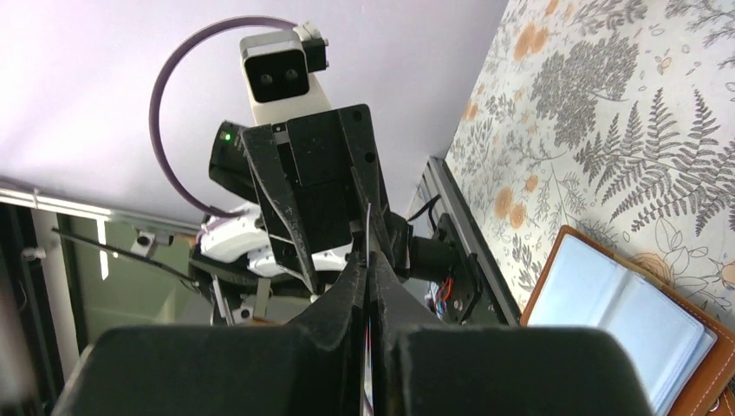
Operator: Give me the direct distance from the surface at (469,35) to the surface at (444,129).
Robot: 179 mm.
Operator: How much distance separates the camera from the surface at (444,129)?
Robot: 770 mm.
Operator: Can you estimate how far the surface at (598,212) is from the surface at (242,288)?
Robot: 802 mm.
Operator: What's the range from the camera to the surface at (242,288)?
Robot: 905 mm.
Operator: how far between the surface at (285,166) and the surface at (550,200)
Robot: 257 mm.
